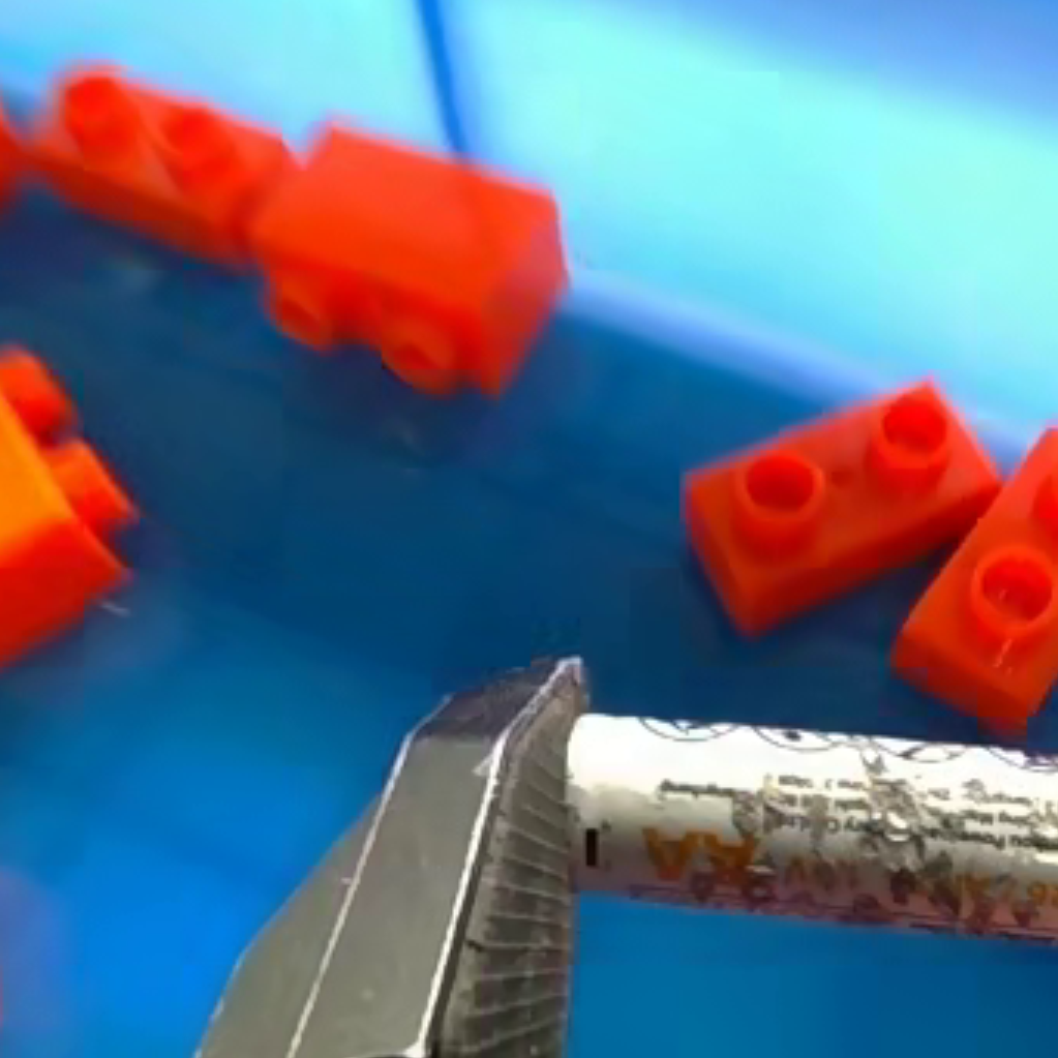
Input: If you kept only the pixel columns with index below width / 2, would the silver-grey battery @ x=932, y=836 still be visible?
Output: no
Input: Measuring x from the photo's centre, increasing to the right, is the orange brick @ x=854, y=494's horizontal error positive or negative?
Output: positive
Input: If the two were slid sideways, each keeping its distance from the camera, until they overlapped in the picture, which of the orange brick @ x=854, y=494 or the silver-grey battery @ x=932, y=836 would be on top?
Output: the silver-grey battery
